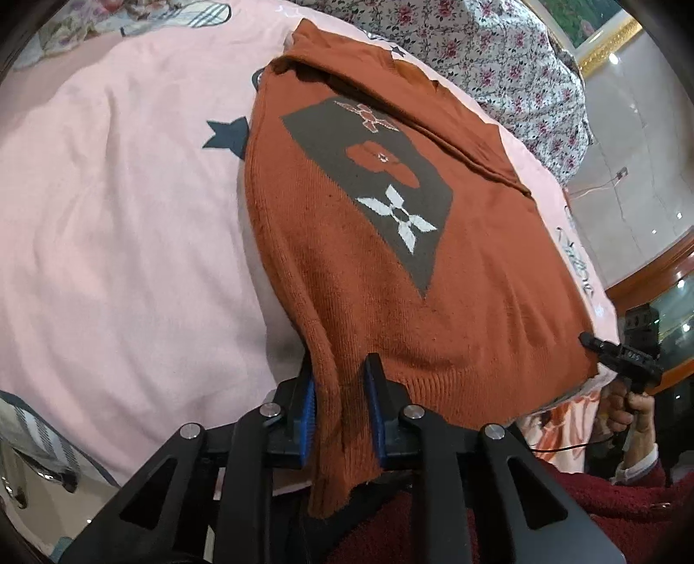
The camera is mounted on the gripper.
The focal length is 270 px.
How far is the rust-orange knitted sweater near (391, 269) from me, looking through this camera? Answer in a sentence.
From where the picture was taken, the rust-orange knitted sweater near (391, 269) is about 14.2 centimeters away.
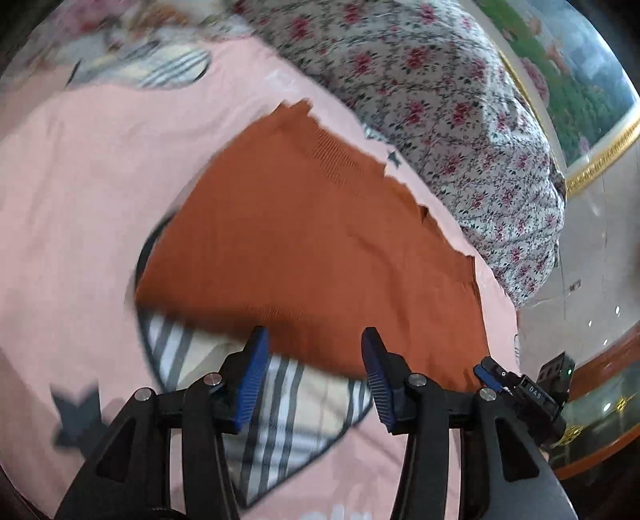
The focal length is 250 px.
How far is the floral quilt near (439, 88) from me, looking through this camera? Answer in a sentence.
From where the picture was taken, the floral quilt near (439, 88) is about 32.9 centimeters away.
